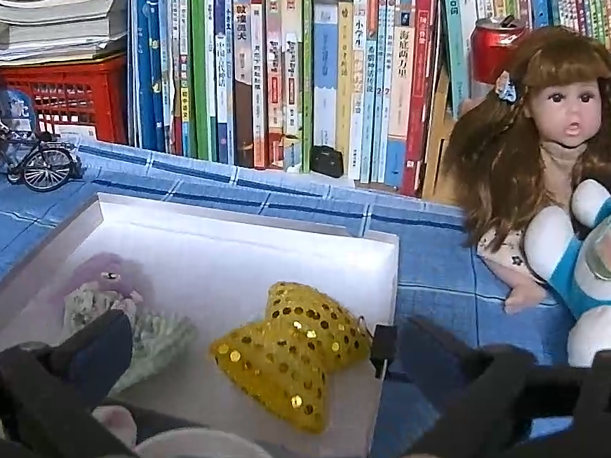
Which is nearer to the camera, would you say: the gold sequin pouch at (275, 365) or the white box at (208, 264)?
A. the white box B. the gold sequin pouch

B

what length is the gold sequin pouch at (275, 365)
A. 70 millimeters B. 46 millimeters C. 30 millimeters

A

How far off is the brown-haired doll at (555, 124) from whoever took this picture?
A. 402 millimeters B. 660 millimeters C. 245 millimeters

A

